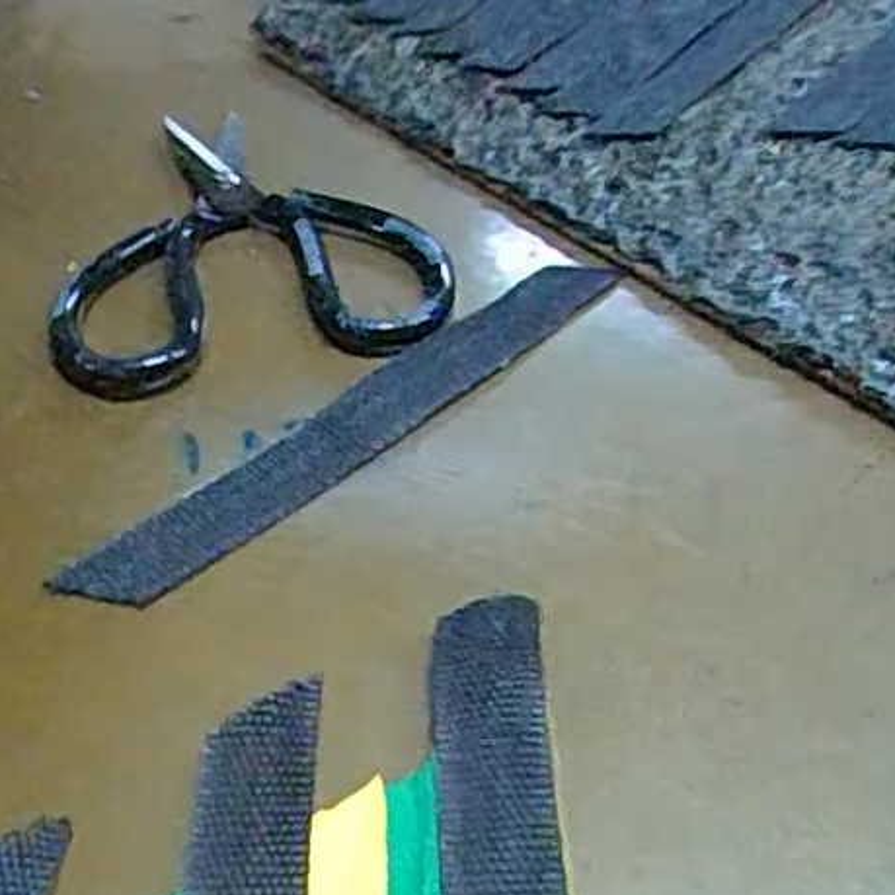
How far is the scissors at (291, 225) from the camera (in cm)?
41.7
